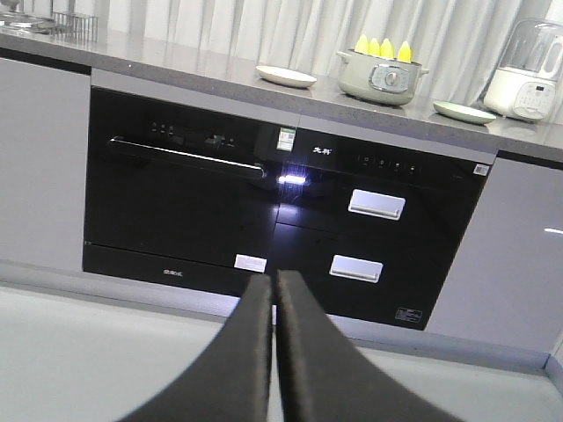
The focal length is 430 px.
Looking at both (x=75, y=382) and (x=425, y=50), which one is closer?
(x=75, y=382)

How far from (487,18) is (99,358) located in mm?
1818

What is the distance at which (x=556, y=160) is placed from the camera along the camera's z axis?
1.272m

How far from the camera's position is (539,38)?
5.377 ft

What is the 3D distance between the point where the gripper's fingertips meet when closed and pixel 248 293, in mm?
22

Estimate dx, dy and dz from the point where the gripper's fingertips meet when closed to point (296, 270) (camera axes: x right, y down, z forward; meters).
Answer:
(0.087, 0.229, 1.321)

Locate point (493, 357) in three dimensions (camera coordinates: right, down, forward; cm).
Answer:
(79.6, 59.1, 156.8)

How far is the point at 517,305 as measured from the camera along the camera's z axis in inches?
58.09

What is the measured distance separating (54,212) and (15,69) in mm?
428

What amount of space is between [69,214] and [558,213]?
1501mm

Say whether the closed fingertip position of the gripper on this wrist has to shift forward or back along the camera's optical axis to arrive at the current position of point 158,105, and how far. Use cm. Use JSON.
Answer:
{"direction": "forward", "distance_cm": 111.0}

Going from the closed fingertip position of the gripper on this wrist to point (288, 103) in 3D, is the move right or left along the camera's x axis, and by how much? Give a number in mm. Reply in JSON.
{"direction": "right", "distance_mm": 49}

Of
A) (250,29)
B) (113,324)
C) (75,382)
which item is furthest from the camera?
(250,29)

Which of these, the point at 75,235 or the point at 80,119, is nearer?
the point at 80,119

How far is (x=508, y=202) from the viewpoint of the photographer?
1330mm

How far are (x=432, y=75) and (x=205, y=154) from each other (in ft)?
3.501

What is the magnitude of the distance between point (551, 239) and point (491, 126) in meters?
0.403

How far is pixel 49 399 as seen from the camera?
110.5 cm

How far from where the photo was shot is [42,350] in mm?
1248

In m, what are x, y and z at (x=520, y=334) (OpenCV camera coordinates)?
(0.869, 0.495, 1.524)

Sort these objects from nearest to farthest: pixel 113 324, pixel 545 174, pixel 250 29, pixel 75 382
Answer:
1. pixel 75 382
2. pixel 545 174
3. pixel 113 324
4. pixel 250 29

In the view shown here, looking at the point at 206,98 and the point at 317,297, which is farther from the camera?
the point at 317,297

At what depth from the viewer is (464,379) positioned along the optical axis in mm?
1493

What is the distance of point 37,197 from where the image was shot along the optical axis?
132.8 cm

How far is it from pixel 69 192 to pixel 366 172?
2.947 feet

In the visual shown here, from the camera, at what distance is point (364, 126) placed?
1.243m

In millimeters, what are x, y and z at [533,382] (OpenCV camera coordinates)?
(927, 672, 1539)
